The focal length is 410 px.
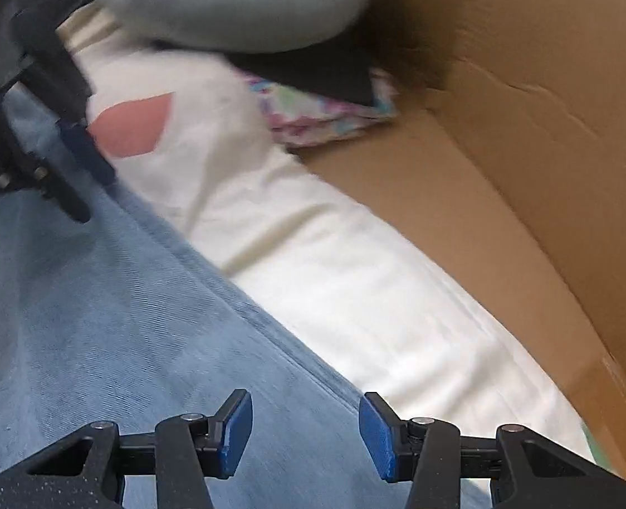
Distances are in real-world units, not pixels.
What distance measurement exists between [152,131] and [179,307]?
15.2cm

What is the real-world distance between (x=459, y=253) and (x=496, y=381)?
0.12m

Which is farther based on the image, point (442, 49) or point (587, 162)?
point (442, 49)

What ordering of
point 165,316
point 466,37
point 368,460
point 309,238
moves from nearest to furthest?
point 368,460, point 165,316, point 309,238, point 466,37

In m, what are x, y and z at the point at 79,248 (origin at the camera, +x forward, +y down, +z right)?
(0.253, -0.008, -0.161)

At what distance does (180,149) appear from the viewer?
0.967 feet

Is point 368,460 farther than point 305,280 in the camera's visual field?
No

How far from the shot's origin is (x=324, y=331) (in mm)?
223

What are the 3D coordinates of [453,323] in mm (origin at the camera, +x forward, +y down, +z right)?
(234, 39, 83)

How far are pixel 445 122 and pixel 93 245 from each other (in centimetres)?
34.3

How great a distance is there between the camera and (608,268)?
25.5 cm

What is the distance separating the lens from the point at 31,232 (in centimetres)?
26.1

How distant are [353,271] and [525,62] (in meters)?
0.23

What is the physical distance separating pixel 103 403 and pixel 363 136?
31.5cm

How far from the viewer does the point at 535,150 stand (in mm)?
307

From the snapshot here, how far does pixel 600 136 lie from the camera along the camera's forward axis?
0.787 feet

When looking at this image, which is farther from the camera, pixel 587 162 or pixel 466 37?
pixel 466 37

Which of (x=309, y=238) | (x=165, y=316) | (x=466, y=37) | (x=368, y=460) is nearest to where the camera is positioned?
(x=368, y=460)

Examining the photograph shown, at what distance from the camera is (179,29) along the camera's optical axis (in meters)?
0.33

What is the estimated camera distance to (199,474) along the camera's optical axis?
0.214 ft

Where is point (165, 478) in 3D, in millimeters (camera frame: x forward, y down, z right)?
(63, 39, -27)

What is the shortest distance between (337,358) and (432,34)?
13.91 inches

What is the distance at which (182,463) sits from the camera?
6.9 centimetres
